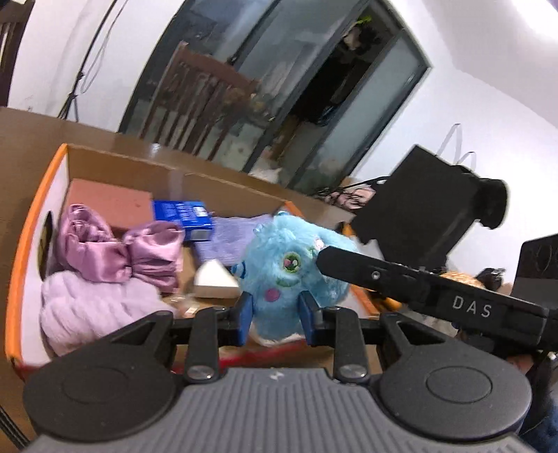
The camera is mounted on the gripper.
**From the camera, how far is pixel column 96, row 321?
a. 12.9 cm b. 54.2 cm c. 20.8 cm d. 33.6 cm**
a

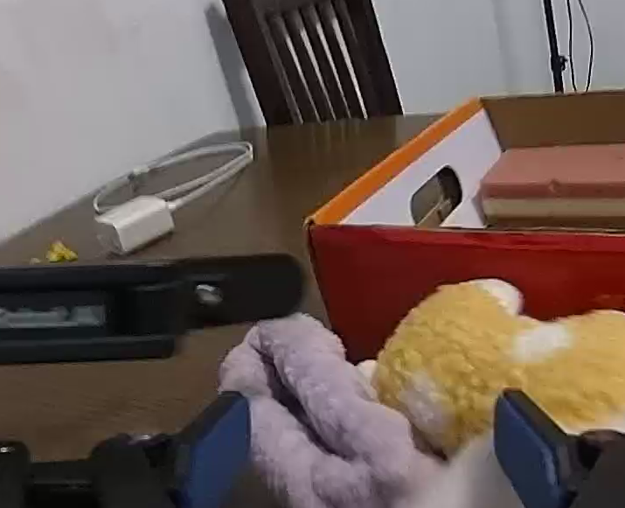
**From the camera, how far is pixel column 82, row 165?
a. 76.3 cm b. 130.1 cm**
a

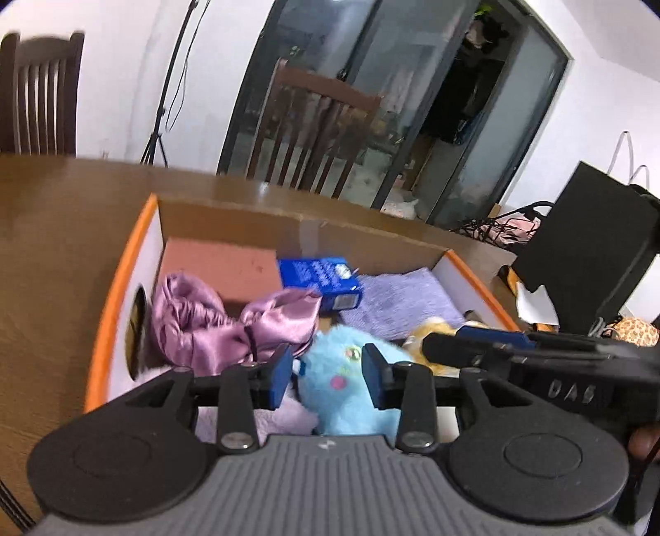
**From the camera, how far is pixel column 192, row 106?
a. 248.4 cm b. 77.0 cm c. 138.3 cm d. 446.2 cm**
c

